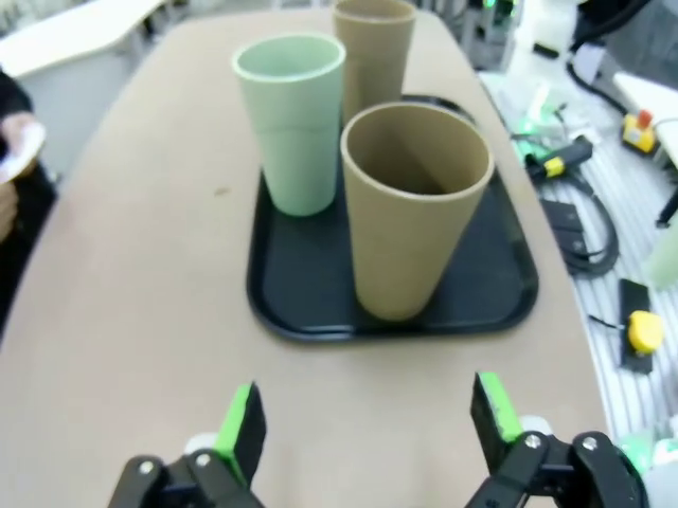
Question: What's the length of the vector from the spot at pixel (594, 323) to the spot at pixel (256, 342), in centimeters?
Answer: About 45.9 centimeters, straight-line.

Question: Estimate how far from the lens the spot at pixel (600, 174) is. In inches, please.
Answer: About 24.9 inches.

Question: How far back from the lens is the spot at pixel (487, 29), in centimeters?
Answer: 231.6 centimeters or so.

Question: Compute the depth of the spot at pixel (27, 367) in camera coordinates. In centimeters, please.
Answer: 28.3 centimeters or so.

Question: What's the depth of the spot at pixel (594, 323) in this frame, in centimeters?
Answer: I'd say 46.1 centimeters.

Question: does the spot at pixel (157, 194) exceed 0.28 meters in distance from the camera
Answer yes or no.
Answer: yes

